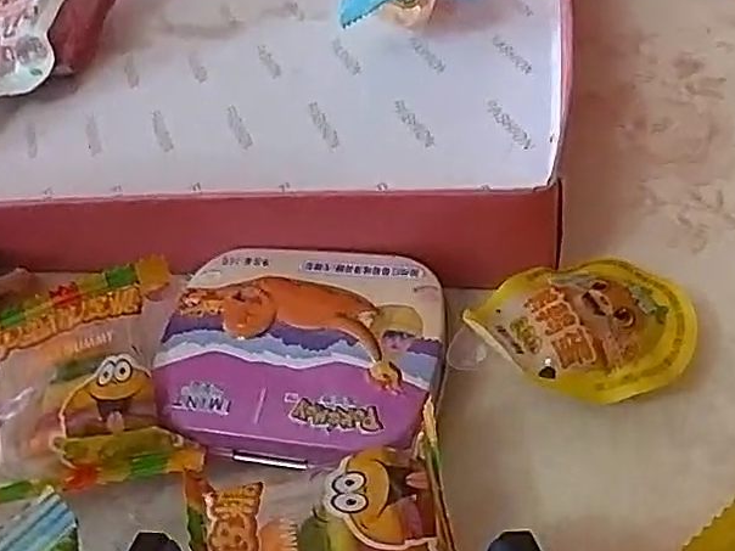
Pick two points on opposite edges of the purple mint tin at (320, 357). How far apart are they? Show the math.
Actual size ≈ 5.8 cm
Edges: (157, 347), (442, 366)
Apparent size = √((442 - 157)² + (366 - 347)²) = 286 px
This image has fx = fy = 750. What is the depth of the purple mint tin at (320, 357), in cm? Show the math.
Depth = focal length · actual size / apparent size = 750 · 5.8 / 286 = 15.2 cm
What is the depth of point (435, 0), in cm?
21.6
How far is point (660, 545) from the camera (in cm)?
12.4
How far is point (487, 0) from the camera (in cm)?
23.1
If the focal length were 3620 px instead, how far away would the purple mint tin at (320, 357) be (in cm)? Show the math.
Depth = focal length · actual size / apparent size = 3620 · 5.8 / 286 = 73.4 cm
